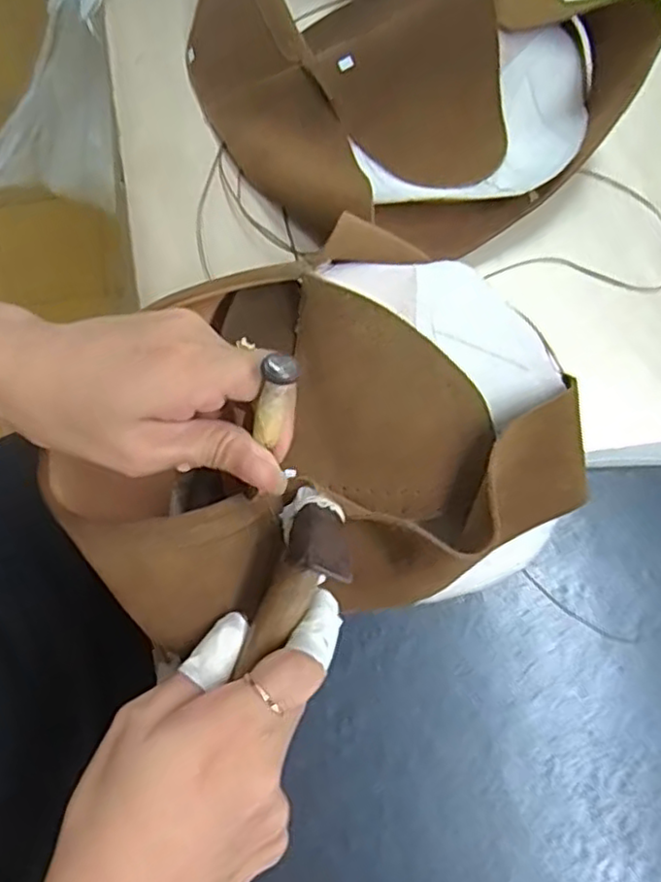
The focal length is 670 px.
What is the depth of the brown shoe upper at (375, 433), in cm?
30.2
